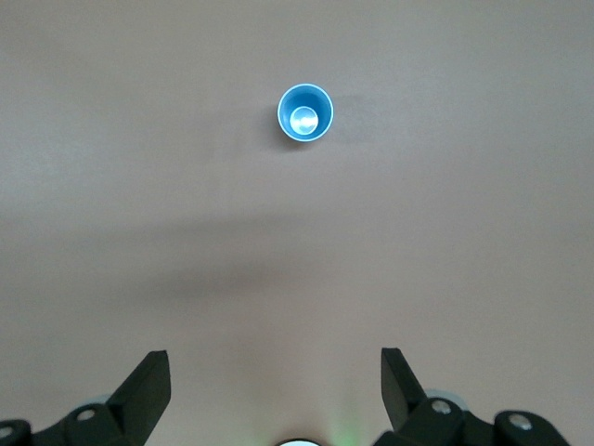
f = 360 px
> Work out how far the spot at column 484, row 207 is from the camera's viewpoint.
24.8 inches.
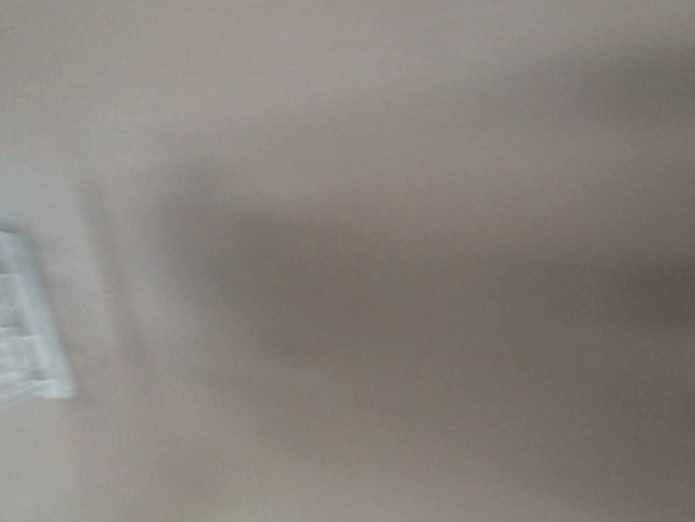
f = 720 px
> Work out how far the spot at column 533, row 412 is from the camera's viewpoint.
17.3 inches.
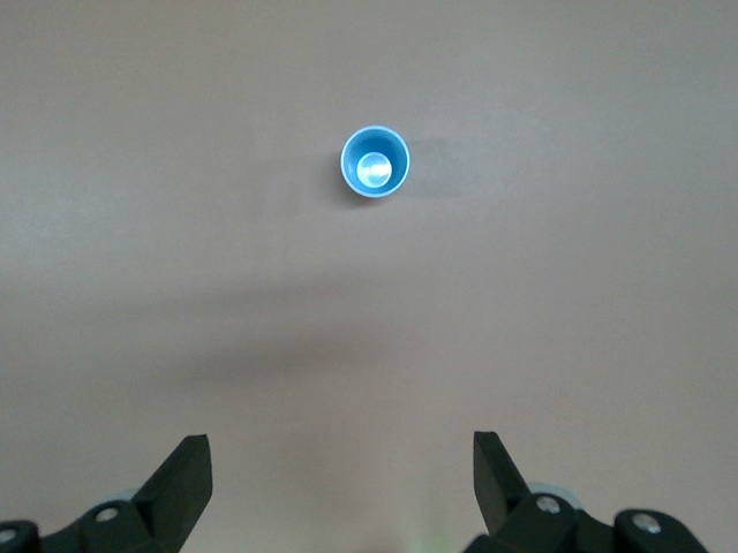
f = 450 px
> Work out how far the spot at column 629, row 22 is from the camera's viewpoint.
22.7 inches.
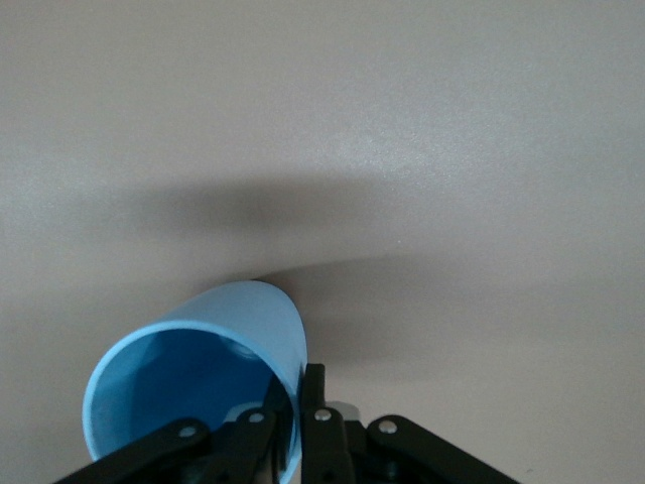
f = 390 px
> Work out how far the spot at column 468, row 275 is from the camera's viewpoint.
9.0 inches.
